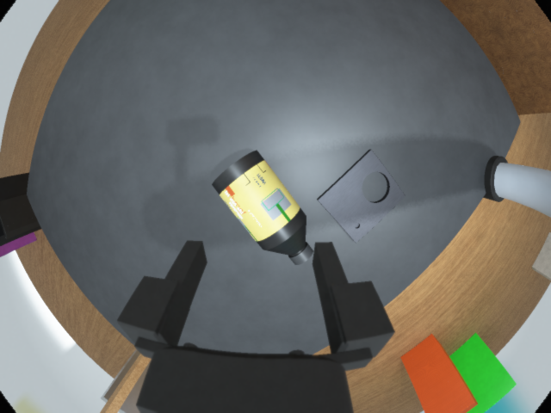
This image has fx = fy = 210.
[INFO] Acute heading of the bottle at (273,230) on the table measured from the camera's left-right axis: 53°
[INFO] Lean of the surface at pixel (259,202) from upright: 79°
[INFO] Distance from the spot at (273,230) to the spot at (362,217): 13.2 centimetres
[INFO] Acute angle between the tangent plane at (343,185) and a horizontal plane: 1°
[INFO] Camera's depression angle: 77°
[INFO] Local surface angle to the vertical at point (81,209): 90°
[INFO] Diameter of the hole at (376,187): 4.3 centimetres
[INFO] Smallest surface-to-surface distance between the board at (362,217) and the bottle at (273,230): 2.7 centimetres
